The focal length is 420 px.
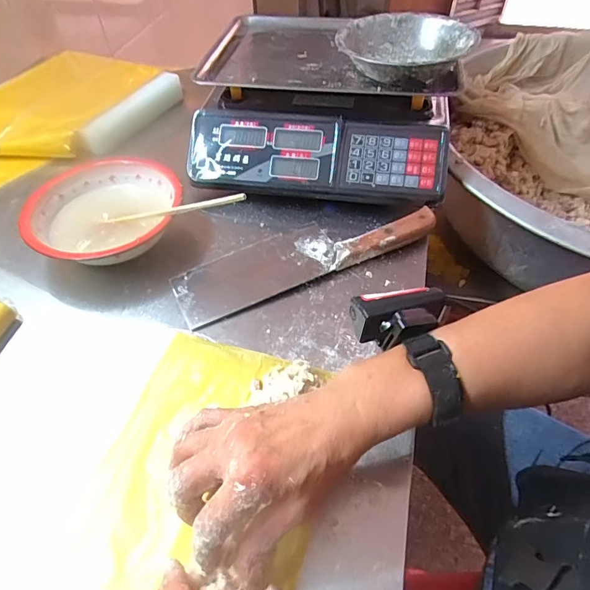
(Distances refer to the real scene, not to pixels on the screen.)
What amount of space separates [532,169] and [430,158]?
32.0 centimetres

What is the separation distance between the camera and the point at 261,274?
1.520ft

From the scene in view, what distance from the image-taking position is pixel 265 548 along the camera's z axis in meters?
0.261

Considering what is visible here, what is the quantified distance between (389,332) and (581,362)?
128mm

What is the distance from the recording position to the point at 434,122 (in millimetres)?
511

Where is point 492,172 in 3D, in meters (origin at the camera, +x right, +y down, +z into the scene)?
(0.322, -0.200, 0.693)

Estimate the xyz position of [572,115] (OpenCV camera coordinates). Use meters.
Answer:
(0.462, -0.298, 0.709)

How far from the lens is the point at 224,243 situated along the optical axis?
1.656ft

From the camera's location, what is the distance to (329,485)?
0.260 meters

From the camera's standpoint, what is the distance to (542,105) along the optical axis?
70.6cm

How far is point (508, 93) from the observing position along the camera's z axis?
0.785 metres

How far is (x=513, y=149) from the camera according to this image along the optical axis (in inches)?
28.06

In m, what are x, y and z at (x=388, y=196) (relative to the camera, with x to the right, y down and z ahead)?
(0.112, -0.119, 0.512)

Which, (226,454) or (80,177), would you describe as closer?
(226,454)

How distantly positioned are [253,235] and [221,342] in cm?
15.2

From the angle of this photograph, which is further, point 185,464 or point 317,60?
point 317,60

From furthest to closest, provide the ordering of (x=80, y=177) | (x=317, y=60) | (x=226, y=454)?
(x=317, y=60) → (x=80, y=177) → (x=226, y=454)

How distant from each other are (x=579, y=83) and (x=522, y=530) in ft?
2.689

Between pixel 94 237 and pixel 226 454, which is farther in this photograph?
pixel 94 237

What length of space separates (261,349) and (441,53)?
44.6cm

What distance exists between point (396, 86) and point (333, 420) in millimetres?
425

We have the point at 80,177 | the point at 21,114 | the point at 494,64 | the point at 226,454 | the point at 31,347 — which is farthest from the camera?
the point at 494,64

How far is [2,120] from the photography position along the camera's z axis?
65.0 cm
